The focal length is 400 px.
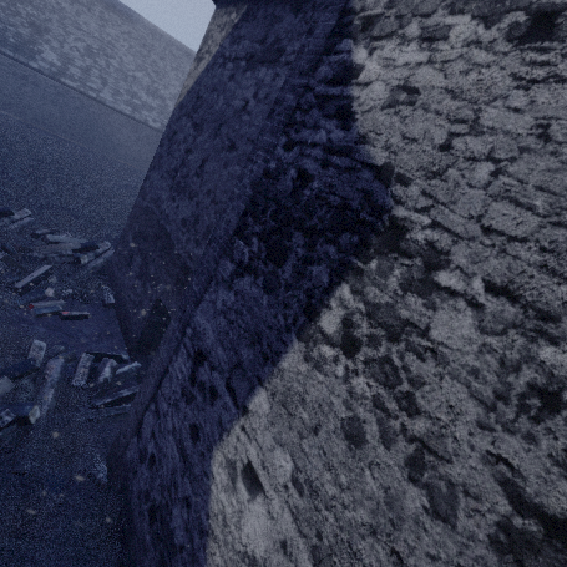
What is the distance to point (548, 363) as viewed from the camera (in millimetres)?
1578

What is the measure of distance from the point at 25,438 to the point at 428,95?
5.44 m

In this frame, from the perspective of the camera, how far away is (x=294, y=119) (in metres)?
3.65

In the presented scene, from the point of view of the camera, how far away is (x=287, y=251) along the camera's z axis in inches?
127

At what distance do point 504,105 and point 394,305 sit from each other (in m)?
1.19

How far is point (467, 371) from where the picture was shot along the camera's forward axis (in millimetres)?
1829

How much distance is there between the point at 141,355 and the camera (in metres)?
7.65

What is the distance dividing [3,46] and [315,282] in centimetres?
2734

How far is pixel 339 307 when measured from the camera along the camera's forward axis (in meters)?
2.59

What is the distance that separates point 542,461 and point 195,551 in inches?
109

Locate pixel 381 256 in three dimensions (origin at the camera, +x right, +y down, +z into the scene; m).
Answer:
(0.61, -0.17, 2.42)

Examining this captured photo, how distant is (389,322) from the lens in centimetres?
225

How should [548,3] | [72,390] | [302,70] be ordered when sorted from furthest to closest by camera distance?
[72,390] → [302,70] → [548,3]

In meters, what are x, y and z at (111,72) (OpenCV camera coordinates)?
(-10.84, -13.36, 25.76)

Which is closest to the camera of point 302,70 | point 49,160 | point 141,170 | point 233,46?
point 302,70

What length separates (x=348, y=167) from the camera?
2879 mm

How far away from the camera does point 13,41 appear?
878 inches

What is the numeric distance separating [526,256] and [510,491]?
1.00 m

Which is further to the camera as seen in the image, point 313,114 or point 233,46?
point 233,46

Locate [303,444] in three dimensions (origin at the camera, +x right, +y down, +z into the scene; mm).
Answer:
(132, 1025, 2544)

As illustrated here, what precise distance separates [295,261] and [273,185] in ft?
3.06

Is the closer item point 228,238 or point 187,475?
point 187,475

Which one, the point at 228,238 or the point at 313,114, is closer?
the point at 313,114
